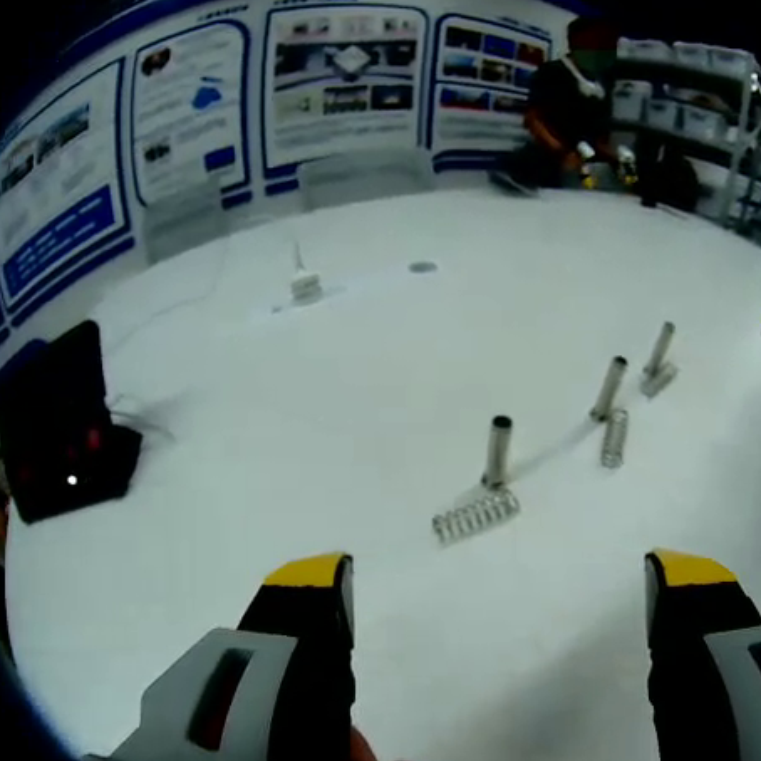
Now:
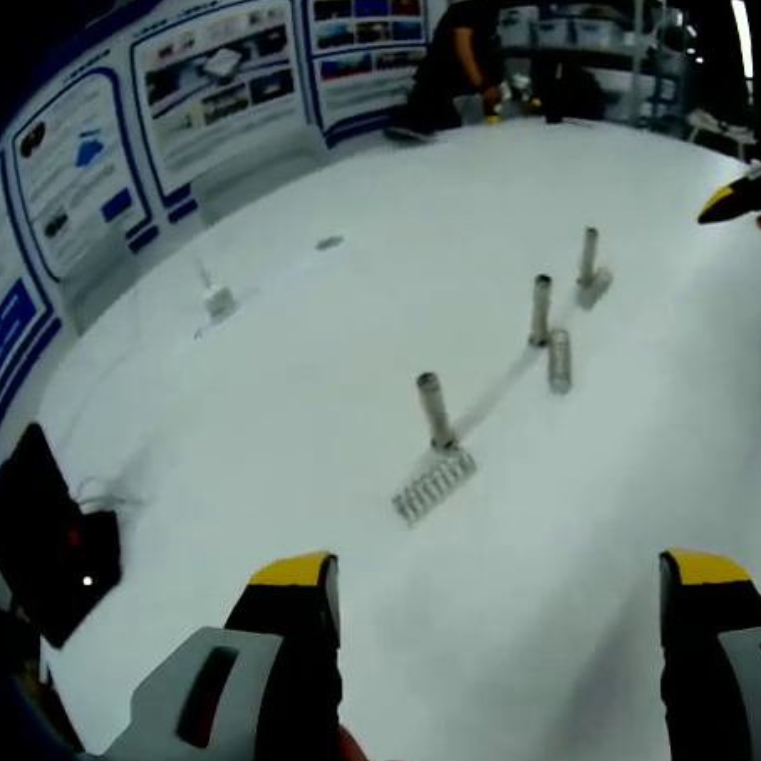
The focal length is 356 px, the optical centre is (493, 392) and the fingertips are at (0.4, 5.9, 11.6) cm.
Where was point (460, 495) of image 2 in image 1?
[498, 532]
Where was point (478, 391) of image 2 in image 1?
[537, 445]
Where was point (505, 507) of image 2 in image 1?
[536, 553]
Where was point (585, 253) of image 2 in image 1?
[658, 345]
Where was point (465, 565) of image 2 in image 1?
[485, 596]
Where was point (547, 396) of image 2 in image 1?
[596, 466]
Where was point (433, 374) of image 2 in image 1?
[508, 419]
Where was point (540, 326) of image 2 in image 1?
[605, 402]
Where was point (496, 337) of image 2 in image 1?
[563, 401]
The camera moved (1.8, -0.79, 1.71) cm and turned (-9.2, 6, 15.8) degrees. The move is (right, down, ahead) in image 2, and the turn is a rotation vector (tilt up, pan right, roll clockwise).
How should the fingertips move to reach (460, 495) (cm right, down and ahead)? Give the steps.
In image 1: (498, 532)
Lens distortion: too large to triangulate
Depth ≈ 19.6 cm
Right of the camera ≈ -1.9 cm
Down from the camera ≈ 5.9 cm
Offset = (right, down, depth) - fingertips = (-1.9, 5.9, 19.6) - (0.4, 5.9, 11.6) = (-2.3, 0.0, 8.0) cm
Would the fingertips close on that exact spot? no
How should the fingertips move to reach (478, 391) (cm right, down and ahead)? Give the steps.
In image 1: (537, 445)
Lens distortion: small
With the camera's turn undone = (537, 445) rotated by (9.2, -6, -15.8) degrees = (504, 379)
Shift in x = 504 - 478 = 26 px
Pixels from centre = 504 - 493 = 11 px
Depth = (focal length × move right - pixels from centre × move ahead) / shift = (356 × 1.8 - 11 × 1.71) / 26 = (640.8 - 18.81) / 26 = 621.99 / 26 = 23.9 cm
Right of the camera = (x - centre x) × depth / focal length = (478 - 493) × 23.9 / 356 = -1.0 cm
Down from the camera = (y - centre y) × depth / focal length = (391 - 392) × 23.9 / 356 = -0.1 cm
Offset = (right, down, depth) - fingertips = (-1.0, -0.1, 23.9) - (0.4, 5.9, 11.6) = (-1.4, -6.0, 12.3) cm
Would the fingertips close on that exact spot? no
